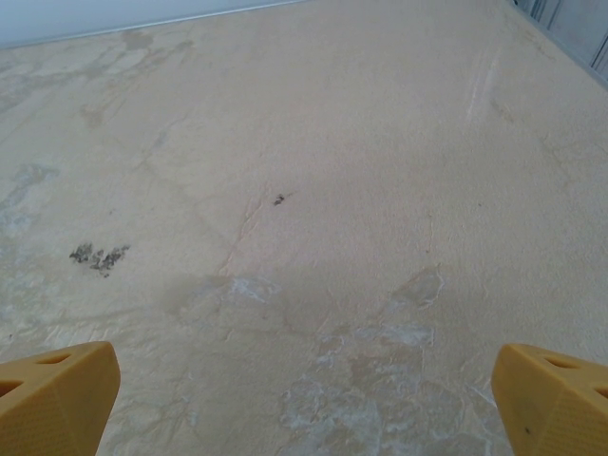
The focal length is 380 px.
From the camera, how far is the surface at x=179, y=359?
159 millimeters
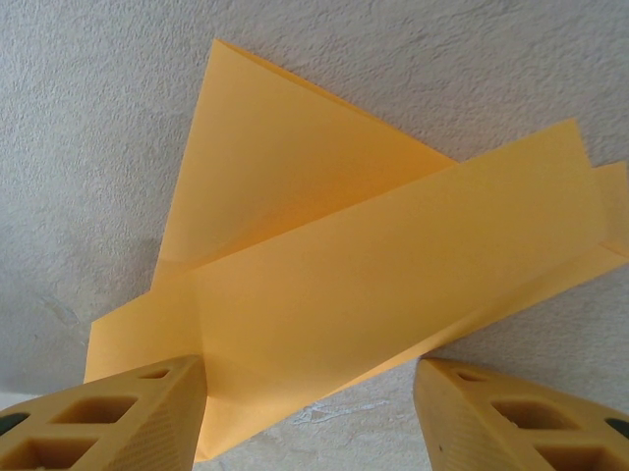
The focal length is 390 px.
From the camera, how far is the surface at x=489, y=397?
70 millimeters
